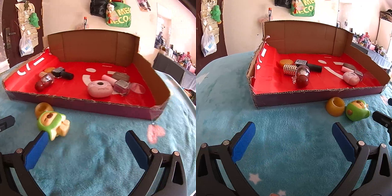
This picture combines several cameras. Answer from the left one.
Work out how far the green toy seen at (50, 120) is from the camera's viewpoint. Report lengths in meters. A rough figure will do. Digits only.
0.12
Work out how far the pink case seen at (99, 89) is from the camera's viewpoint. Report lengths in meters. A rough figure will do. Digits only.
0.18
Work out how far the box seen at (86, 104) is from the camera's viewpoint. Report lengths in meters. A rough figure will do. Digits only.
0.14
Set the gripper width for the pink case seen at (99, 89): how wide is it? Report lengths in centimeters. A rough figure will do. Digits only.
5
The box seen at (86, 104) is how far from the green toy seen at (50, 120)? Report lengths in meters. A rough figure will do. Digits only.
0.06
